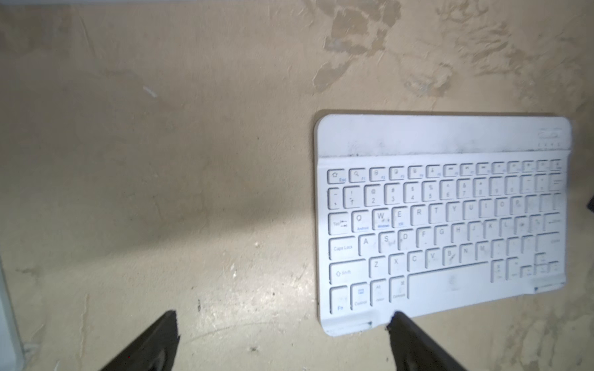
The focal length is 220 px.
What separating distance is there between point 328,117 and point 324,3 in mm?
67

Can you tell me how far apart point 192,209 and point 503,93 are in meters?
0.25

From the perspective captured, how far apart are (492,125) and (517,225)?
87 mm

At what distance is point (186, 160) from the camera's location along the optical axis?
0.13m

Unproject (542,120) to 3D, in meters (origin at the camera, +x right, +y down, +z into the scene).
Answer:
(0.207, -0.052, 0.196)

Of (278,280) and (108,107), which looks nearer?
(108,107)

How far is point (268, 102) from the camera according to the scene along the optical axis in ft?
0.46

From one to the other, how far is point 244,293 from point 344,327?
0.08 m

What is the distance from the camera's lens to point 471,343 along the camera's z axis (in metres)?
0.21

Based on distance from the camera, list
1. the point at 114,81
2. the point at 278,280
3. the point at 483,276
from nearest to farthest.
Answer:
the point at 114,81
the point at 278,280
the point at 483,276

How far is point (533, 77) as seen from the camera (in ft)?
0.62

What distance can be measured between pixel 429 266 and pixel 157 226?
20.2cm

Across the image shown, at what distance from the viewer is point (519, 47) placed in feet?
0.60

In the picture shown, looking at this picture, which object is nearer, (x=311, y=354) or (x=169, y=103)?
(x=169, y=103)

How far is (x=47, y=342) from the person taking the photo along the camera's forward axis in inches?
4.96

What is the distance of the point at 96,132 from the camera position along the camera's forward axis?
118 millimetres

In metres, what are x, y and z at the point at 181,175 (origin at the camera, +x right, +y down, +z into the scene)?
(-0.070, -0.006, 0.132)

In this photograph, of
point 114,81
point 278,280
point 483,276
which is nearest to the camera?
point 114,81

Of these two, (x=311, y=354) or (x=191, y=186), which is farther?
(x=311, y=354)

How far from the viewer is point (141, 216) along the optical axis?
0.13 metres

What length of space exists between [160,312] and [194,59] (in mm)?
146

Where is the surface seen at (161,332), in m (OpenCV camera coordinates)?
(-0.051, 0.051, 0.083)

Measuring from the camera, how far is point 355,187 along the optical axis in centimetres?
16.0
